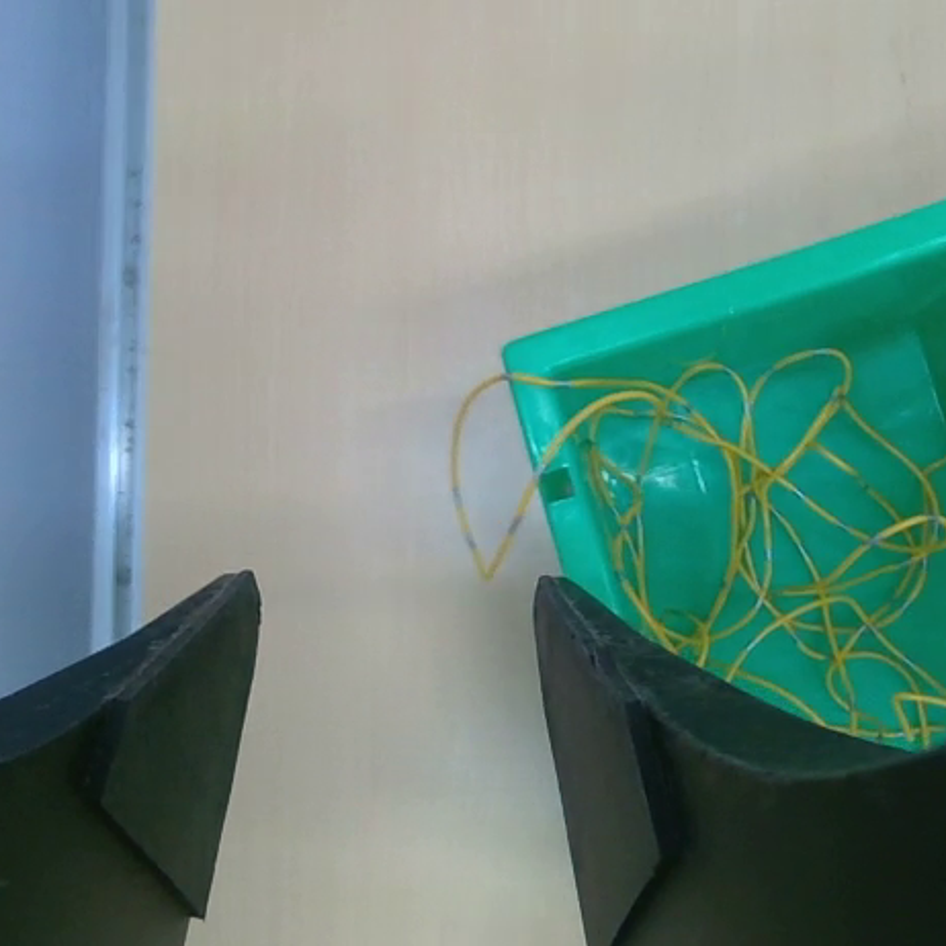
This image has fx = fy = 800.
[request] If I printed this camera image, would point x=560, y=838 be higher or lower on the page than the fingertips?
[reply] Point x=560, y=838 is lower in the camera image.
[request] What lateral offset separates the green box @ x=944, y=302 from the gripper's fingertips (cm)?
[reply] Estimate: 13.8 cm to the right.
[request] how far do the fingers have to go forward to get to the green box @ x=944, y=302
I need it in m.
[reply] Looks like 0.084 m.
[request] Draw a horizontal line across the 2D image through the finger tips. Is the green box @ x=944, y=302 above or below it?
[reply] In the 2D image, the green box @ x=944, y=302 is above the finger tips.
